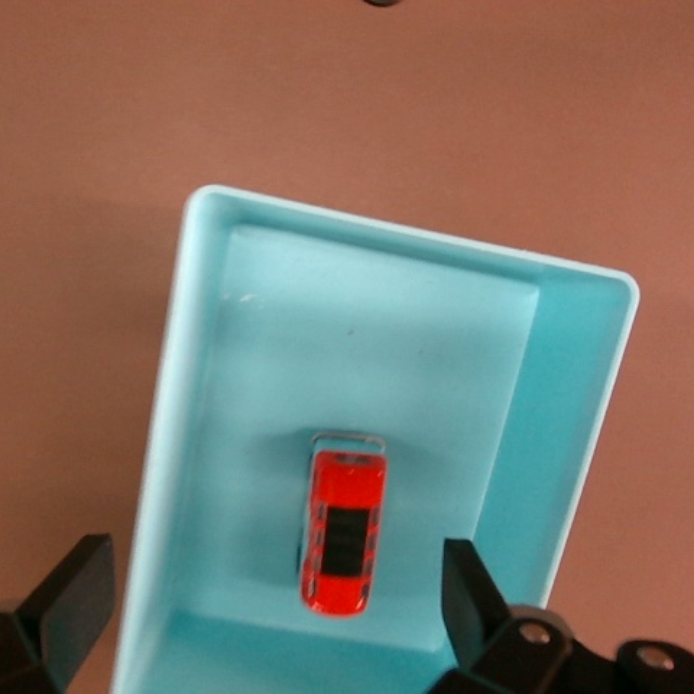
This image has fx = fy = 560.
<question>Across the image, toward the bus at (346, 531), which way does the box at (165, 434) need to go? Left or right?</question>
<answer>Right</answer>
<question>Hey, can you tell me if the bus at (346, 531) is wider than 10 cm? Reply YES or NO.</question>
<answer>NO</answer>
